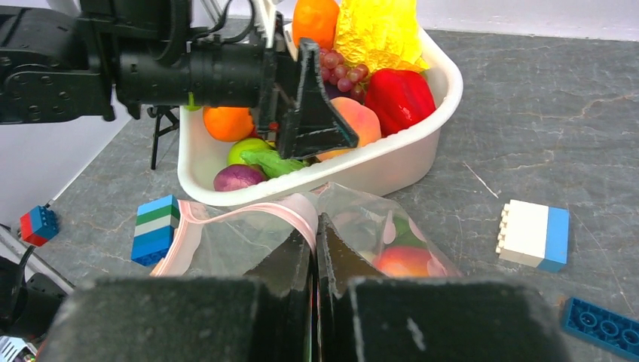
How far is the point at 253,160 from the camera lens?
0.433 metres

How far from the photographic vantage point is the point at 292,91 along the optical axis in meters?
0.266

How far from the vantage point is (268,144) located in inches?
19.60

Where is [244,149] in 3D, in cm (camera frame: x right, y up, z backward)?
(-10.6, 4.7, -47.1)

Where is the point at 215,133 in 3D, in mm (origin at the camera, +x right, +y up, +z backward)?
(-149, 70, -470)

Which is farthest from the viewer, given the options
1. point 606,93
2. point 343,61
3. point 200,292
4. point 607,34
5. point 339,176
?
point 607,34

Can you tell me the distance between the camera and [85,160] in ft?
2.349

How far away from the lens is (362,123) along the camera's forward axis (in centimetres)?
35.7

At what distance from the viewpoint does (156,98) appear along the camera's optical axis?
0.258 m

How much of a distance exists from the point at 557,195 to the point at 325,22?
365 mm

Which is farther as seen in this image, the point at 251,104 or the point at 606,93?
the point at 606,93

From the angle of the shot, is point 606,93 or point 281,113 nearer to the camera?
point 281,113

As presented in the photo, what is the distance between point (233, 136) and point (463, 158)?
33.1 centimetres

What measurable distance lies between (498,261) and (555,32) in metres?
0.430

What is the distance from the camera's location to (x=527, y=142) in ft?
1.469

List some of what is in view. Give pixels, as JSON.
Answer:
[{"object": "zip-top bag", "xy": [376, 226]}]

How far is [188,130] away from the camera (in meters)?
0.435

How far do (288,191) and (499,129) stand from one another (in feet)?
1.101
